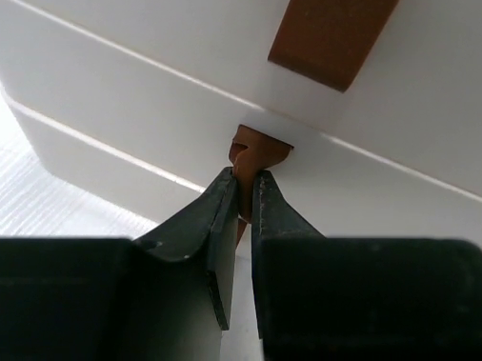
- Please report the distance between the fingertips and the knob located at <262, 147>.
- about 2.3 cm
